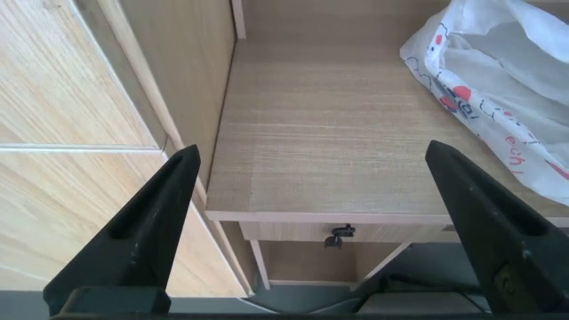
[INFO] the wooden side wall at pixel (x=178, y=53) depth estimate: 25 cm
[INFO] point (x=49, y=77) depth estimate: 19 cm
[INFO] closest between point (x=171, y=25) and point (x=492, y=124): point (x=171, y=25)
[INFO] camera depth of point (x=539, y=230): 8 cm
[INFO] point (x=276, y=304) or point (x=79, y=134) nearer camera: point (x=79, y=134)
